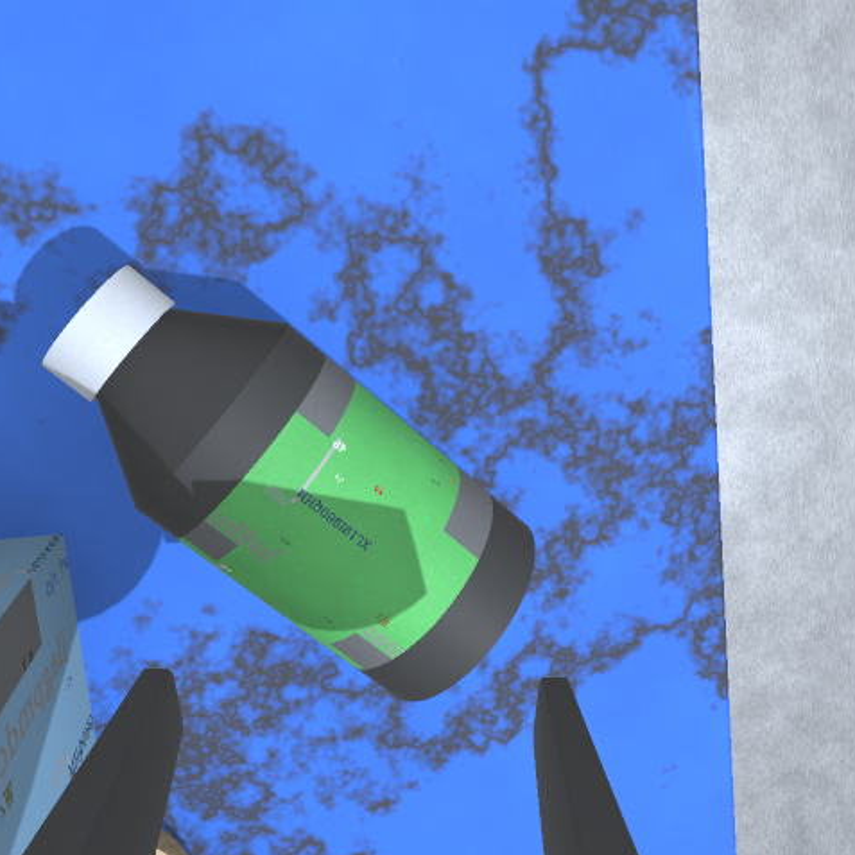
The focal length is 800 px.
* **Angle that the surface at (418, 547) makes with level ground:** 23°
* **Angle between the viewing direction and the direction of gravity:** 17°
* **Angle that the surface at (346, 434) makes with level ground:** 44°
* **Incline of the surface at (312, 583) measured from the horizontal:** 21°
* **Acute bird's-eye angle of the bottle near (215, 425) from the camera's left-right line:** 42°
